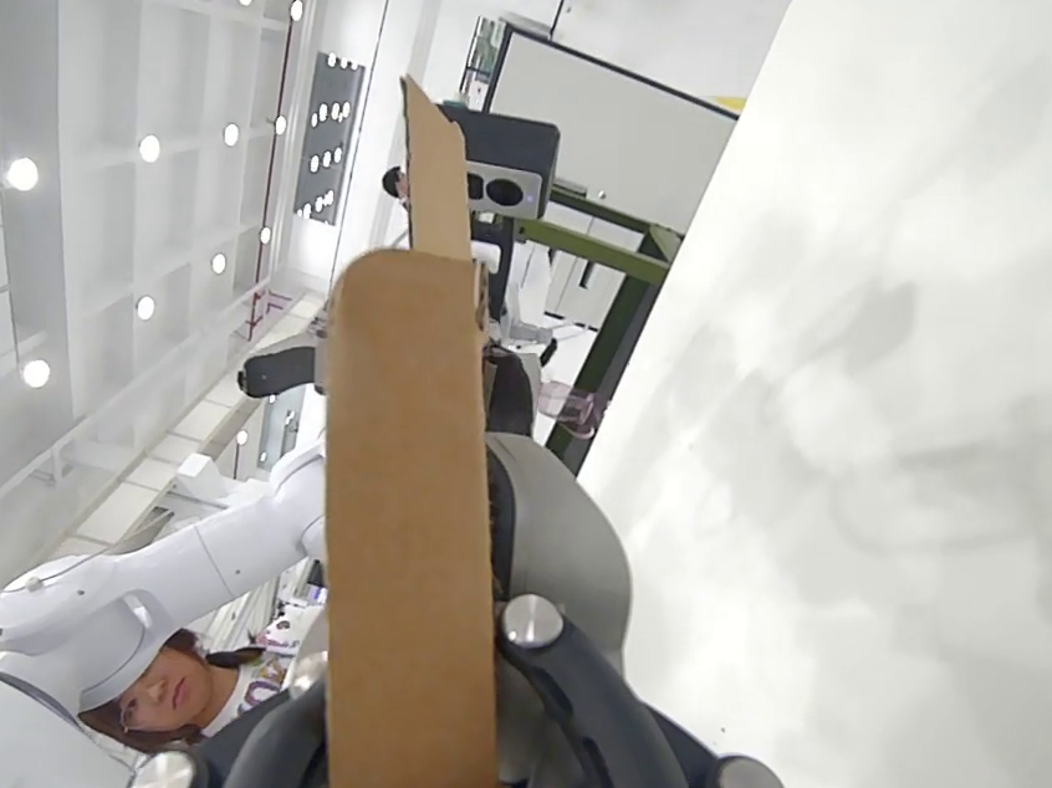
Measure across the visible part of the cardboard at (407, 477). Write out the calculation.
Actual span ≈ 2.1 cm
Edges: (327, 482), (485, 473)
Span in pixels = √((485 − 327)² + (482 − 473)²) = 158 px
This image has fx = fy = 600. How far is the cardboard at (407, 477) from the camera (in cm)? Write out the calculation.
Distance from the camera = focal length × actual span ÷ span in pixels = 600 × 2.1 ÷ 158 = 8.0 cm
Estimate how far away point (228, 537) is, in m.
0.60
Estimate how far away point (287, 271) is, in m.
6.82
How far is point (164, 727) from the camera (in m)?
0.92
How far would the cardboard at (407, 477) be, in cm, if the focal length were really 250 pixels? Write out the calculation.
Distance from the camera = focal length × actual span ÷ span in pixels = 250 × 2.1 ÷ 158 = 3.3 cm
